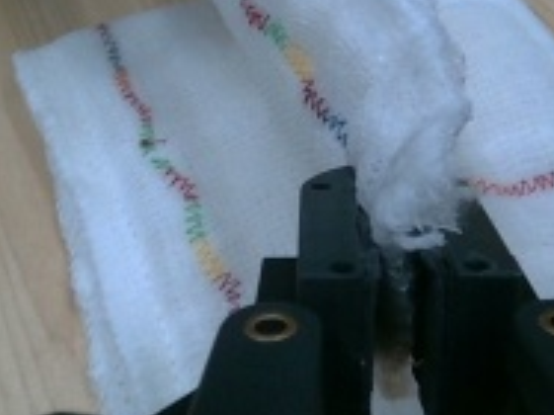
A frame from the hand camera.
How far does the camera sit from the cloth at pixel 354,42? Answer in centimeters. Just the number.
9.9

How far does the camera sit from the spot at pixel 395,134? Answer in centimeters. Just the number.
9.1

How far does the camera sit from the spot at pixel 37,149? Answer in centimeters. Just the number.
18.5

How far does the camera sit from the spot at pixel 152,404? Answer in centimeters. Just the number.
12.9

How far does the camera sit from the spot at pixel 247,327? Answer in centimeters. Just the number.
6.8

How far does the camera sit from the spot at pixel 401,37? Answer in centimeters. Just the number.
9.2

